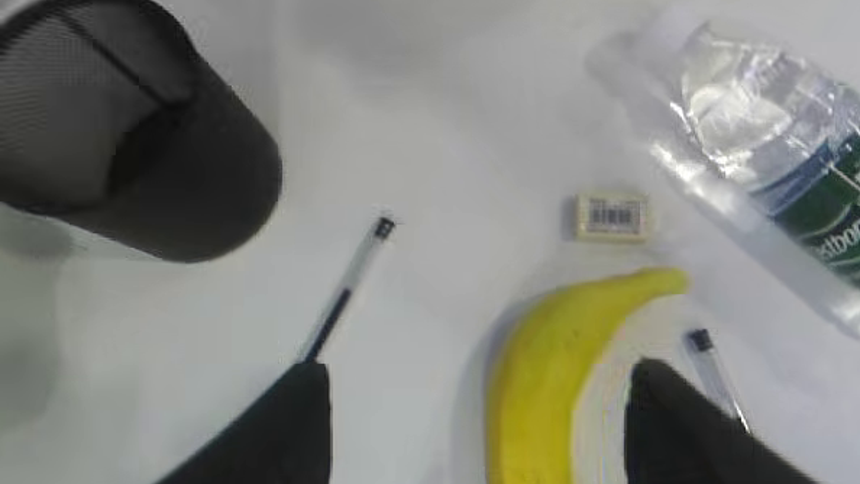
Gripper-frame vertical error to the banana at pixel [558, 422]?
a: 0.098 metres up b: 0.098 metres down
b: 0.098 metres down
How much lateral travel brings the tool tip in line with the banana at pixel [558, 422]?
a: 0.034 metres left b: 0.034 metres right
b: 0.034 metres right
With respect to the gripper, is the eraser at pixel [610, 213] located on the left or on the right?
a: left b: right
b: right
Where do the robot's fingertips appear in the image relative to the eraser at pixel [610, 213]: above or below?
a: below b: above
a: below
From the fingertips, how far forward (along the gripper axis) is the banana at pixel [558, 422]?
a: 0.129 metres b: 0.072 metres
a: 0.129 metres
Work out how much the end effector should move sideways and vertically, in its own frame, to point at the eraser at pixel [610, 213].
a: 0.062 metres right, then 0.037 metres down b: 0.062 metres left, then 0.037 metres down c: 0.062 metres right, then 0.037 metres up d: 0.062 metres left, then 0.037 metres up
a: 0.062 metres right, then 0.037 metres down
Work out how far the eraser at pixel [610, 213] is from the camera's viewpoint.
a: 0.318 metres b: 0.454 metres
a: 0.318 metres
